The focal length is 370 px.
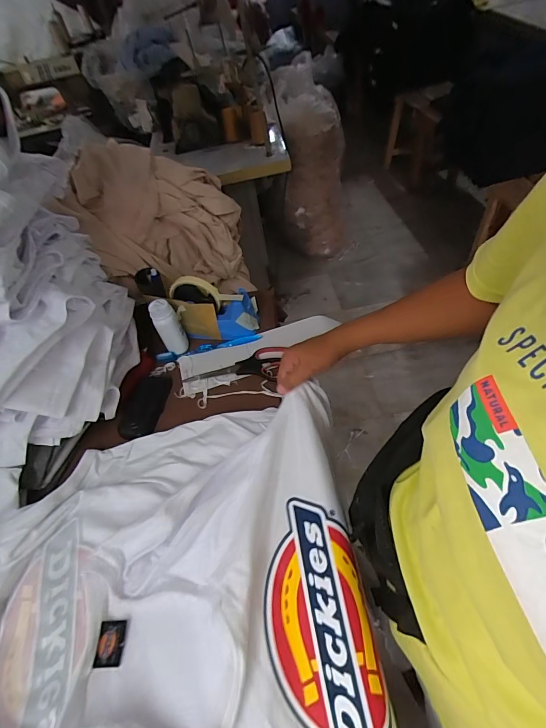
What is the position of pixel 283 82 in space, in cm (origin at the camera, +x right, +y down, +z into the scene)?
(4.2, -109.8, 143.0)

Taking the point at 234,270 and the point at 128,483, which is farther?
the point at 234,270

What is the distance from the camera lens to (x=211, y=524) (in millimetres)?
436

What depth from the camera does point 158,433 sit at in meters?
0.534

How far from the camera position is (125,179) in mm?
621

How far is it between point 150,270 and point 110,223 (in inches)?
4.97

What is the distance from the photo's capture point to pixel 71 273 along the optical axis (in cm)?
49.5

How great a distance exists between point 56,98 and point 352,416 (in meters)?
1.952

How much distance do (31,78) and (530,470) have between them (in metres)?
2.306

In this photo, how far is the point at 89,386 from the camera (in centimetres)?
48.4

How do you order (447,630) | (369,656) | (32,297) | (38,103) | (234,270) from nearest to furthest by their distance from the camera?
(447,630)
(369,656)
(32,297)
(234,270)
(38,103)

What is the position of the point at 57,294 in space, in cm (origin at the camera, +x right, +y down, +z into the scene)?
(-25.6, -8.2, 43.6)

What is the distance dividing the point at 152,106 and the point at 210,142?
31.1 centimetres

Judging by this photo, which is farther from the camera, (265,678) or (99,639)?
(99,639)

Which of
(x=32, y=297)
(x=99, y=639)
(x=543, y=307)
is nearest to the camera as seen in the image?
(x=543, y=307)

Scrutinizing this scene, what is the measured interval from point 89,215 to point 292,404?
18.40 inches

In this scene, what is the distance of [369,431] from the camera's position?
1.375 metres

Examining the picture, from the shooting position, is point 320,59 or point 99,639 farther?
point 320,59

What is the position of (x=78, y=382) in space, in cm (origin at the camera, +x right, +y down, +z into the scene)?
(-25.1, 2.4, 47.2)

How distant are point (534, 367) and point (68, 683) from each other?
50.0 centimetres

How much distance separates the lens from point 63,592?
1.397 ft

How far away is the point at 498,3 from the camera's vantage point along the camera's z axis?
1695mm

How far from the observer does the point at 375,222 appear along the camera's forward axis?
198.4 cm
